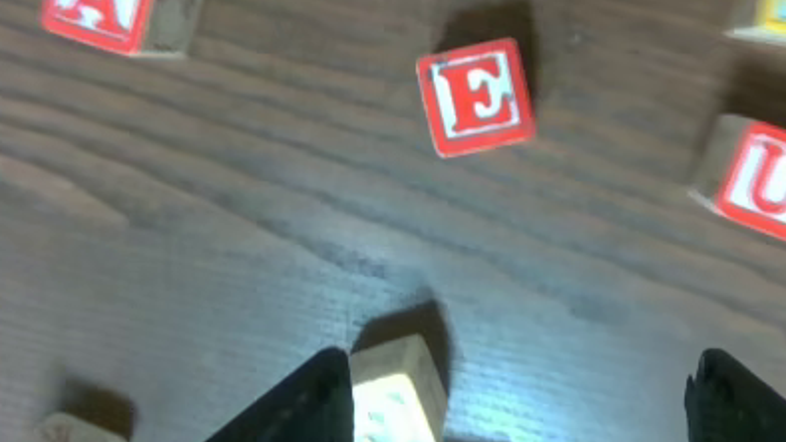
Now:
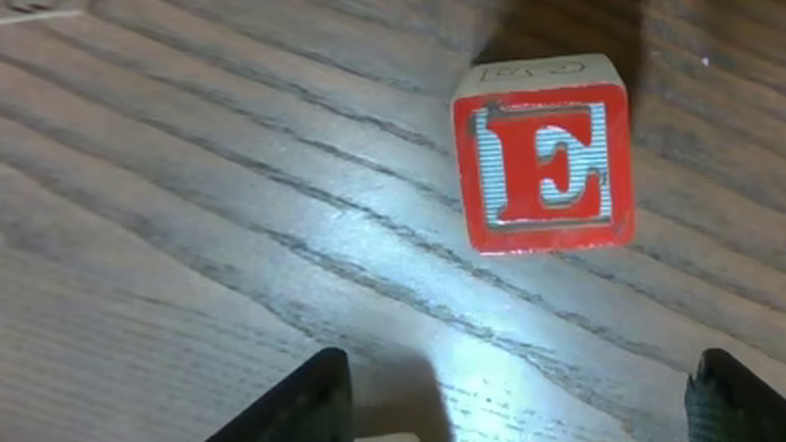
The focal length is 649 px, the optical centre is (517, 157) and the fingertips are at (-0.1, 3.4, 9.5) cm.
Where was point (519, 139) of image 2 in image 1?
[458, 79]
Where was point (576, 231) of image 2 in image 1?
[499, 133]
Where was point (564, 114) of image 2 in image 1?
[482, 61]
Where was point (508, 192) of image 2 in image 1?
[456, 113]
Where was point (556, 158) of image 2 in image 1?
[481, 89]
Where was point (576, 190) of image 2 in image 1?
[495, 106]
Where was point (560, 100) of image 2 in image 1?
[479, 53]
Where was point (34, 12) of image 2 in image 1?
[165, 51]
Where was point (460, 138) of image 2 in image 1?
[425, 85]
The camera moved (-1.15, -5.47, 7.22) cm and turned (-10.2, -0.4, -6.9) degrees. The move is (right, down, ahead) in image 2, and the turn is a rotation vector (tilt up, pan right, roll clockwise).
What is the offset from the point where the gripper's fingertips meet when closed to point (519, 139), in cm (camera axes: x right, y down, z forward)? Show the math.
Match in image 1: (458, 79)
Lens distortion: small
With the camera's turn undone = (458, 79) rotated by (10.2, 0.4, 6.9) degrees = (478, -48)
Shift in y = -48 - 139 = -187 px
Pixels from centre = -48 - 157 = -205 px
Depth = (focal length * move down - pixels from centre * move ahead) / shift = (649 * (-5.47) - (-205) * 7.22) / (-187) = (-3550.03 - (-1480.1)) / (-187) = -2069.93 / (-187) = 11.1 cm
Right of the camera = (x - centre x) * depth / focal length = (519 - 517) * 11.1 / 649 = 0.0 cm
Down from the camera = (y - centre y) * depth / focal length = (139 - 157) * 11.1 / 649 = -0.3 cm
Offset = (right, down, depth) - fingertips = (0.0, -0.3, 11.1) - (-0.1, 3.4, 9.5) = (0.1, -3.7, 1.6) cm
If I closed now, would that point be between the fingertips? no
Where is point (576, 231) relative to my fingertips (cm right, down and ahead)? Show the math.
Match in image 1: (499, 133)
Lens distortion: small
With the camera's turn undone = (499, 133) rotated by (10.2, 0.4, 6.9) degrees = (513, 14)
Shift in y = 14 - 231 = -217 px
Pixels from centre = 14 - 157 = -143 px
Depth = (focal length * move down - pixels from centre * move ahead) / shift = (649 * (-5.47) - (-143) * 7.22) / (-217) = (-3550.03 - (-1032.46)) / (-217) = -2517.57 / (-217) = 11.6 cm
Right of the camera = (x - centre x) * depth / focal length = (576 - 517) * 11.6 / 649 = 1.1 cm
Down from the camera = (y - centre y) * depth / focal length = (231 - 157) * 11.6 / 649 = 1.3 cm
Offset = (right, down, depth) - fingertips = (1.1, 1.3, 11.6) - (-0.1, 3.4, 9.5) = (1.2, -2.1, 2.1) cm
If I closed now, would that point be between the fingertips? no
